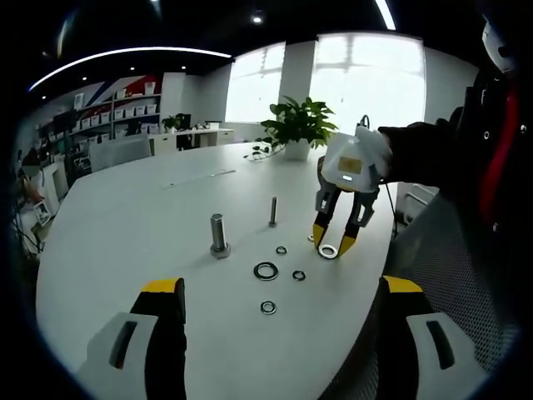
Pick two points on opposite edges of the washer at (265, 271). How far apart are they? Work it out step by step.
True size ≈ 3.6 cm
Edges: (253, 271), (278, 271)
Size in pixels = 278 - 253 = 25 px
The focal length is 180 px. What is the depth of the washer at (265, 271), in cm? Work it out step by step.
Distance from the camera = focal length × true size / size in pixels = 180 × 3.6 / 25 = 25.9 cm
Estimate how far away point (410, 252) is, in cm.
23.6
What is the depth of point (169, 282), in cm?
8.2
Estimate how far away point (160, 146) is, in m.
1.978
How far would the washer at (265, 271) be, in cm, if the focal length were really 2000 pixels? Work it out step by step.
Distance from the camera = focal length × true size / size in pixels = 2000 × 3.6 / 25 = 288.0 cm
